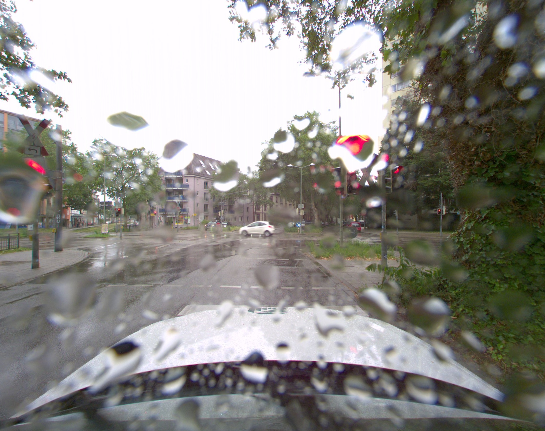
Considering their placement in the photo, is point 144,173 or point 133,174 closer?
point 133,174

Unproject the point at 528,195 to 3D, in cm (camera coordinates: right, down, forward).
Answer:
(2405, -188, 2295)

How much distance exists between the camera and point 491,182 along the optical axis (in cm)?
2470

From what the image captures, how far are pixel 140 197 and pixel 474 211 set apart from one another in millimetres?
50821

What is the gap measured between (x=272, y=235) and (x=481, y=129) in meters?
20.0

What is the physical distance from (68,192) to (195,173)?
47.6 m

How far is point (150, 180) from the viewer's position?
117ft

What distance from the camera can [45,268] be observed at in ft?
24.3

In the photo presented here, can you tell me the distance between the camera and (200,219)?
5432 centimetres

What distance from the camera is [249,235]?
909 inches

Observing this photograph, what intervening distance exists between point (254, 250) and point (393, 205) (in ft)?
99.8

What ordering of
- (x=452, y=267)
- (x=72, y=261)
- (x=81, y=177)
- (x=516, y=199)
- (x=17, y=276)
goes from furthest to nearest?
(x=81, y=177) > (x=516, y=199) > (x=72, y=261) > (x=17, y=276) > (x=452, y=267)

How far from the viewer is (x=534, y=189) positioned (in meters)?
23.8

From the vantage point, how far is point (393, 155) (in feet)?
22.6

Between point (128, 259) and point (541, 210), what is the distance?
158ft

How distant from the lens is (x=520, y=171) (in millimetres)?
24006

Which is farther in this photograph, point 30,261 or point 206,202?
point 206,202

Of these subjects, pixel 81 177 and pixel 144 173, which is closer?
pixel 81 177

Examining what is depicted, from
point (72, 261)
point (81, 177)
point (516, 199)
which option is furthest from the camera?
point (81, 177)

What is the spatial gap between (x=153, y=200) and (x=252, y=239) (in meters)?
23.3

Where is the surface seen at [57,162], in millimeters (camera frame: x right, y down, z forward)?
(-7470, -1804, 7783)

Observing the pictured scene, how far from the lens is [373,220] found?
45605 millimetres

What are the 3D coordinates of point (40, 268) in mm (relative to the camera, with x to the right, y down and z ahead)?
(-7719, 1718, 7382)
